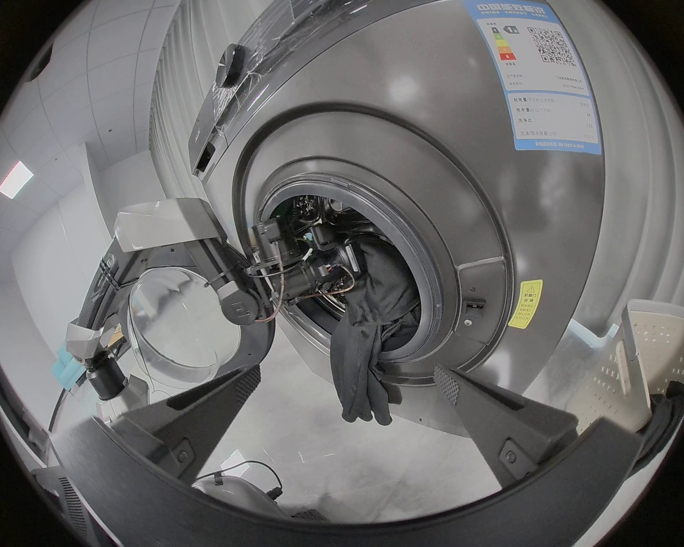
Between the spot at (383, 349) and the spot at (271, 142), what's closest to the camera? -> the spot at (271, 142)
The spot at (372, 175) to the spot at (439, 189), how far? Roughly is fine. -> 0.06 m
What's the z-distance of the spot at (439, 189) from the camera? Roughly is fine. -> 0.12 m
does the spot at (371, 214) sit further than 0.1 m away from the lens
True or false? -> true
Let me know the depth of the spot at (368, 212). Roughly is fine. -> 0.17 m
